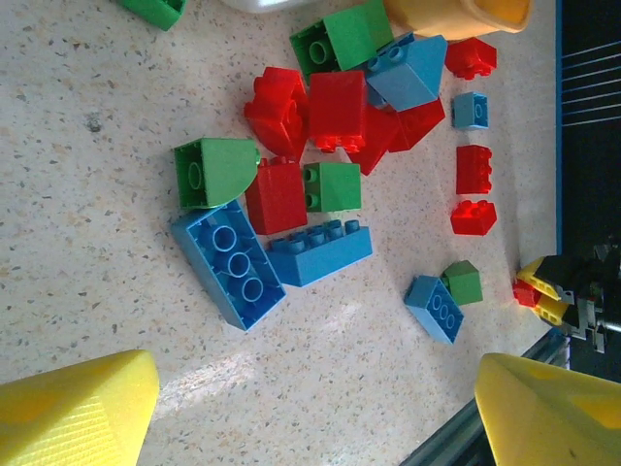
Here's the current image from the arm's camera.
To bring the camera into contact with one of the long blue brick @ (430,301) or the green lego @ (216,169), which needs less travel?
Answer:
the green lego
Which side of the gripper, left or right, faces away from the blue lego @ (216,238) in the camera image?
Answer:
right
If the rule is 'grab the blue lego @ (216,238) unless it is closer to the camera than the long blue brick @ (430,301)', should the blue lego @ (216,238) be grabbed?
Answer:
no
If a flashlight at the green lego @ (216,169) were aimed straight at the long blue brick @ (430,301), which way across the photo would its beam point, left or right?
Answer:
right
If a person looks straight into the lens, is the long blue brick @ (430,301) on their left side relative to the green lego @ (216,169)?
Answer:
yes
